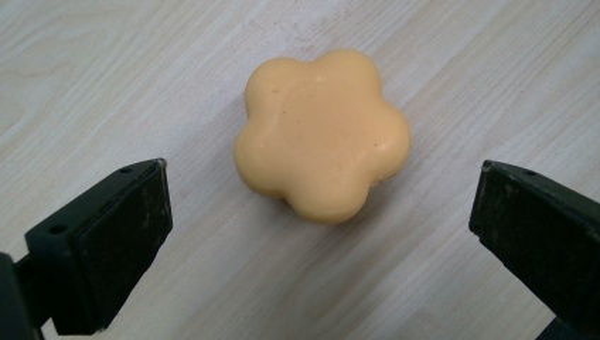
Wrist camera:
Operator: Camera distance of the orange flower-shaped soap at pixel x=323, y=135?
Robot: 4.0 in
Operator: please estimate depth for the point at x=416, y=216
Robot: 5.2 in
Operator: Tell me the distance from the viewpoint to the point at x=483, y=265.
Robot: 5.1 in
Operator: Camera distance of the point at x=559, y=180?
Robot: 5.2 in
